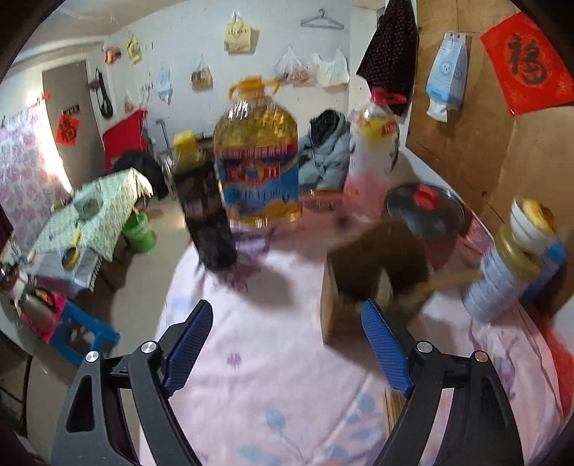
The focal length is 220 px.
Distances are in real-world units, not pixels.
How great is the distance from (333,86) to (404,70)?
1360 mm

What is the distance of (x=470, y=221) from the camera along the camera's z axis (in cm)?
35.5

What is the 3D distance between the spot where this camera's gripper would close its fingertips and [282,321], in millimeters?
244

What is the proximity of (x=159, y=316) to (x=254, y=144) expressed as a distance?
1.234 m

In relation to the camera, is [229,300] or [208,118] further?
[208,118]

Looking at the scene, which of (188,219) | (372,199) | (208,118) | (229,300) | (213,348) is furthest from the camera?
(208,118)

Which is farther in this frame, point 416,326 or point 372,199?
point 372,199

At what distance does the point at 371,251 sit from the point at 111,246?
5.097 ft

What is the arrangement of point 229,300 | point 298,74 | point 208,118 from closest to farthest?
point 229,300, point 298,74, point 208,118

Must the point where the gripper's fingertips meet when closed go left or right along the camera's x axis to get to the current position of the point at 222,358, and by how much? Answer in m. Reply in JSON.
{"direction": "left", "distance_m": 0.102}

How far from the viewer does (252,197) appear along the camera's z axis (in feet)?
1.374

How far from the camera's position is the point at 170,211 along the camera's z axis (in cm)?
191.2

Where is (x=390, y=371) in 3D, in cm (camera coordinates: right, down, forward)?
(4.3, 5.4, 7.5)

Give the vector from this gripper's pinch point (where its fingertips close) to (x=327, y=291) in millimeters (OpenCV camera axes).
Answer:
(49, 25, 140)

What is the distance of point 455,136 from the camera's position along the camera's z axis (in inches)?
24.16

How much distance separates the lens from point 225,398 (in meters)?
0.258

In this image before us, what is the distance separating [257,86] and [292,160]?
0.516 ft

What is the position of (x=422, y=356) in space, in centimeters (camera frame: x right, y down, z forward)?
(5.2, 4.3, 6.6)

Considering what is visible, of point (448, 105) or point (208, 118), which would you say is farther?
point (208, 118)

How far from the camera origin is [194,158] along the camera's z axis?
296mm

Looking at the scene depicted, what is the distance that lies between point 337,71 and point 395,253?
2.212 m

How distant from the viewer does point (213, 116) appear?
200.3 cm

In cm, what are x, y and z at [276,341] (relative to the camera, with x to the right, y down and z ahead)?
(-1.9, 15.6, 32.9)

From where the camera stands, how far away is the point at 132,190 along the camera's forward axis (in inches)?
54.13

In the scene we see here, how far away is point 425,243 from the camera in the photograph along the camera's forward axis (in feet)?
1.067

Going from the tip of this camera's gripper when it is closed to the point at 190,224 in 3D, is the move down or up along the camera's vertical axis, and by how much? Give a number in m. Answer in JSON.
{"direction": "up", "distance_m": 0.068}

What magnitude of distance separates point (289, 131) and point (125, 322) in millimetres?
1467
